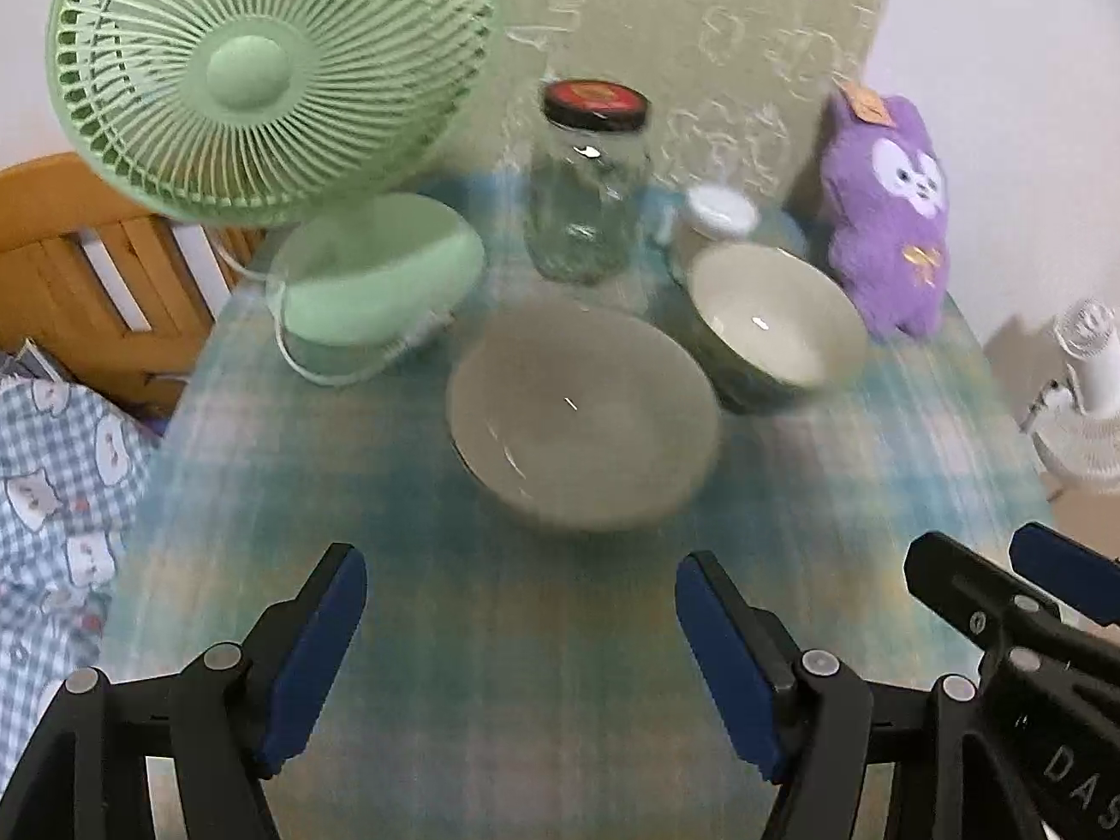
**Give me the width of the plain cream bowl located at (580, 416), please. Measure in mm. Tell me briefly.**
Around 125 mm across.

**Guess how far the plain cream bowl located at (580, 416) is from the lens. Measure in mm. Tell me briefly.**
Estimated at 281 mm.

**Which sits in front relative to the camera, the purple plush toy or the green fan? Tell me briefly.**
Should be the green fan.

